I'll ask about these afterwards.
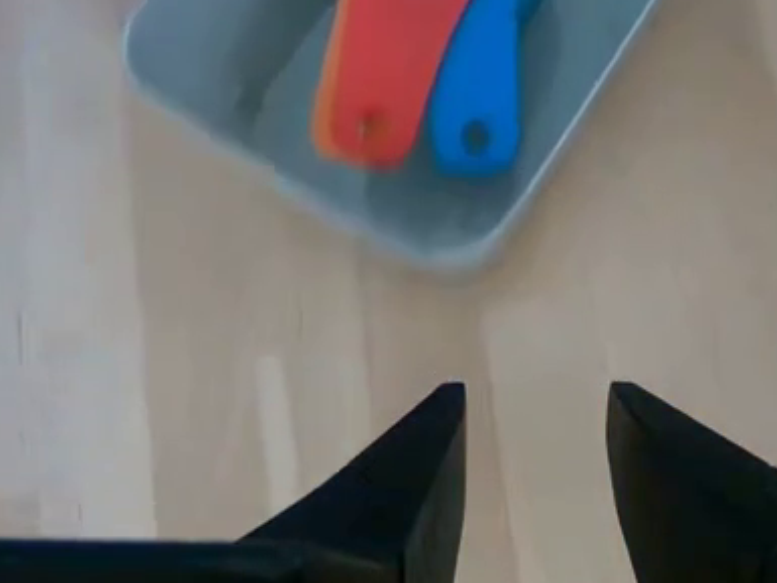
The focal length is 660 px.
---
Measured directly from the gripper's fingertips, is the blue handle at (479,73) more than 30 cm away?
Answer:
No
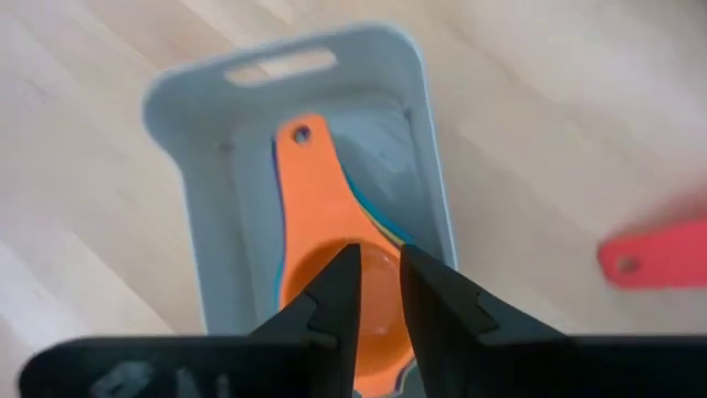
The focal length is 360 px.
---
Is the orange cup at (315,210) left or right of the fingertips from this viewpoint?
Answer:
Left
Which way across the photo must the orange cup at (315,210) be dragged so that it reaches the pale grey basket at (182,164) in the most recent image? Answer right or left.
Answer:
Left
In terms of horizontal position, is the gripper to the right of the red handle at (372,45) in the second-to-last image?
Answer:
Yes
